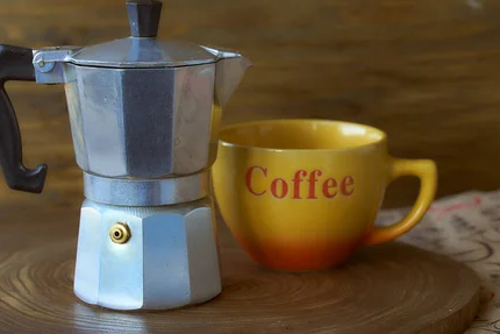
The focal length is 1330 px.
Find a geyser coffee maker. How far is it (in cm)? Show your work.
Position in the image: (128, 156)
Endpoints: (93, 47), (175, 305)
Size in the image = √((175 − 93)² + (305 − 47)²) = 271 px
Actual size ≈ 13.9 cm
Distance from the camera = focal length × actual size ÷ size in the image = 1330 × 13.9 ÷ 271 = 68.2 cm
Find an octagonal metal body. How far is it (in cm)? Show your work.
Position in the image: (143, 120)
Endpoints: (69, 116), (218, 123)
Size in the image = √((218 − 69)² + (123 − 116)²) = 149 px
Actual size ≈ 7.6 cm
Distance from the camera = focal length × actual size ÷ size in the image = 1330 × 7.6 ÷ 149 = 67.8 cm
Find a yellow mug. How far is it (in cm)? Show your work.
Position in the image: (309, 189)
Endpoints: (214, 189), (435, 191)
Size in the image = √((435 − 214)² + (191 − 189)²) = 221 px
Actual size ≈ 12.3 cm
Distance from the camera = focal length × actual size ÷ size in the image = 1330 × 12.3 ÷ 221 = 74.0 cm
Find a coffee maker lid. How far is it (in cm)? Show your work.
Position in the image: (143, 44)
Endpoints: (69, 57), (215, 51)
Size in the image = √((215 − 69)² + (57 − 51)²) = 146 px
Actual size ≈ 7.5 cm
Distance from the camera = focal length × actual size ÷ size in the image = 1330 × 7.5 ÷ 146 = 68.3 cm
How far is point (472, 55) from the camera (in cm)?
92.5
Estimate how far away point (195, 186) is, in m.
0.700
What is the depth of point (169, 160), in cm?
68.1
